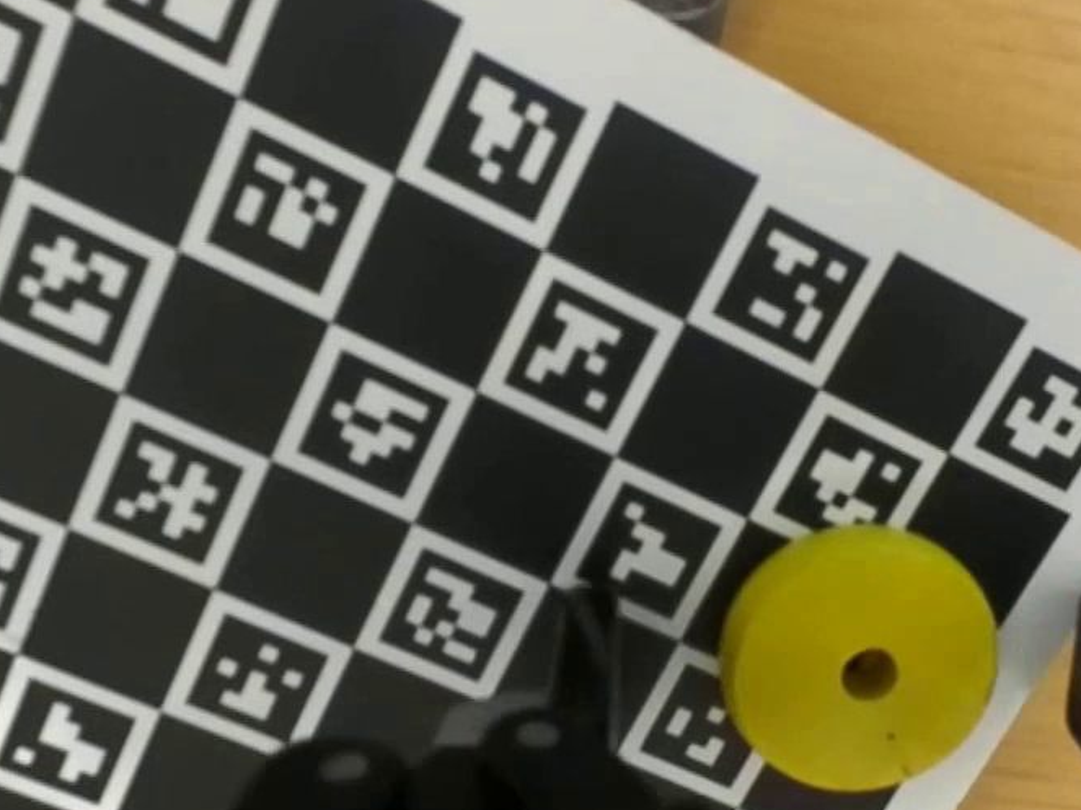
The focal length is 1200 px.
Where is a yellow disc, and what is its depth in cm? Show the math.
Position in the image: (860, 659)
Opposite edges: (721, 658), (995, 658)
Span in the image = 995 − 721 = 274 px
True span ≈ 3.7 cm
Depth = focal length × true span ÷ span in the image = 1200 × 3.7 ÷ 274 = 16.2 cm
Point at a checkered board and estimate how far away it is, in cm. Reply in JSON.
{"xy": [235, 292], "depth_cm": 15.0}
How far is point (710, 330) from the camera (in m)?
0.155
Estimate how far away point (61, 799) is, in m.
0.170
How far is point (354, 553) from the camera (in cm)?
16.1
